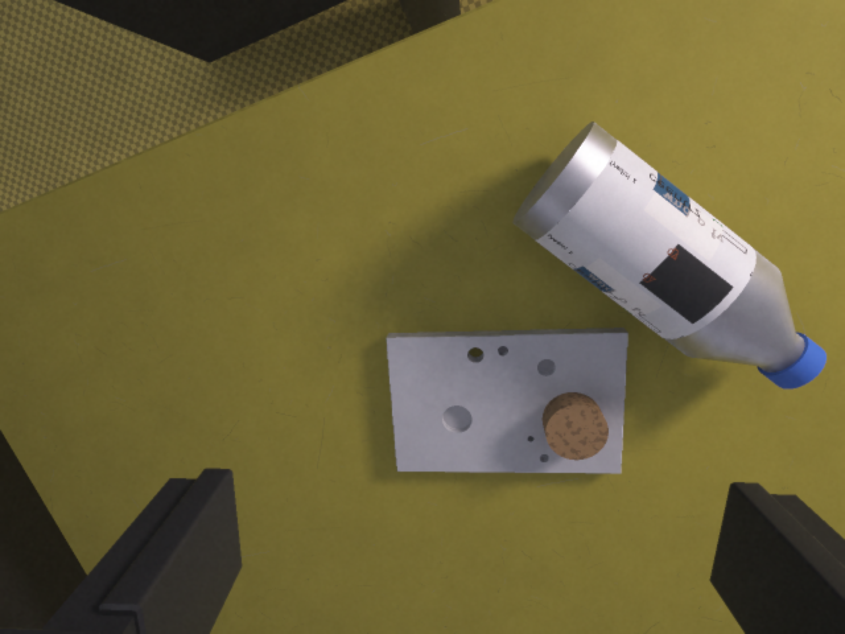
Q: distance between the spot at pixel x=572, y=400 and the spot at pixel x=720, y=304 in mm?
103mm
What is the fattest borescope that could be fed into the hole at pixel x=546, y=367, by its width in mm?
12mm
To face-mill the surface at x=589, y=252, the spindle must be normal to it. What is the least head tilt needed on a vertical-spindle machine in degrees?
39 deg
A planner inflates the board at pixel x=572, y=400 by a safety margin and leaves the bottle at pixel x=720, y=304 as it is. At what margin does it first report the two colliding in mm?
16mm
